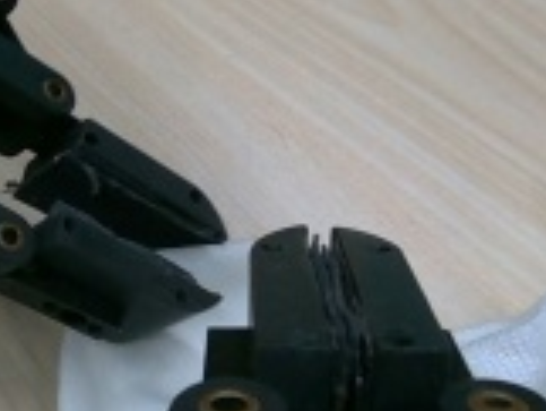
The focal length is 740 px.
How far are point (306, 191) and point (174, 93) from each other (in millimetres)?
50

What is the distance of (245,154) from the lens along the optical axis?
0.200 meters

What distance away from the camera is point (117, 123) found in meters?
0.204

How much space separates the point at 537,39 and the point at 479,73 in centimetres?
2.7

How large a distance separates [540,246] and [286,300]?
12.3 centimetres

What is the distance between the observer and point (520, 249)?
186 mm

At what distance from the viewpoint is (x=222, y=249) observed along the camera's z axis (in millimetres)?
164

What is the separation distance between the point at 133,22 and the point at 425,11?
0.092 m

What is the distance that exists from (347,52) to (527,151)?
60mm

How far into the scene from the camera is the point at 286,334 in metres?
0.077

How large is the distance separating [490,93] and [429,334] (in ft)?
0.513

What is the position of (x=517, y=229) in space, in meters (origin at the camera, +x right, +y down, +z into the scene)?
(0.062, 0.006, 0.190)

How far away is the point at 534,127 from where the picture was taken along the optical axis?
211 mm

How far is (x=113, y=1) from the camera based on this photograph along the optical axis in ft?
0.766

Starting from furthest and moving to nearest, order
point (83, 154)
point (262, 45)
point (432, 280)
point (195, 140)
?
1. point (262, 45)
2. point (195, 140)
3. point (432, 280)
4. point (83, 154)

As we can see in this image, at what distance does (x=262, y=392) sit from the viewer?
7.1 centimetres

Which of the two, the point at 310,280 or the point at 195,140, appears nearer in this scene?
the point at 310,280

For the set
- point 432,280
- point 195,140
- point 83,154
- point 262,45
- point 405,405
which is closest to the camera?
point 405,405

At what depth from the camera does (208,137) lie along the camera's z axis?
20.2 cm

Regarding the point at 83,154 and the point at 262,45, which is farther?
the point at 262,45

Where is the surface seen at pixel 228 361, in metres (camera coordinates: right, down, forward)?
(-0.005, 0.018, 0.083)

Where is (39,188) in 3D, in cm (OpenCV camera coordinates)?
(-4.7, -0.3, 14.8)

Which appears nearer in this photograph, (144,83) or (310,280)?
(310,280)
